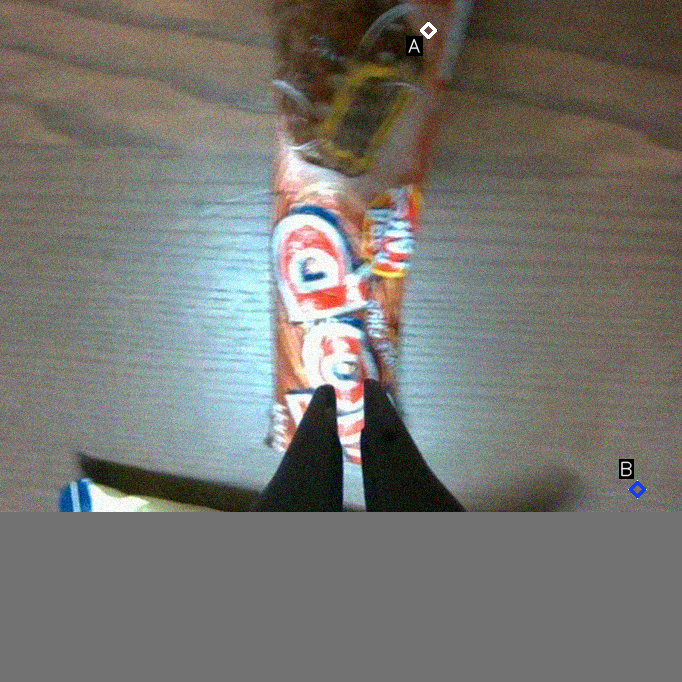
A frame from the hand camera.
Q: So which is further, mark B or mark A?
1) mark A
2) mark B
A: 2) mark B
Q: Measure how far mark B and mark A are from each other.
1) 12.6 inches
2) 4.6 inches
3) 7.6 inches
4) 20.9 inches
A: 3) 7.6 inches
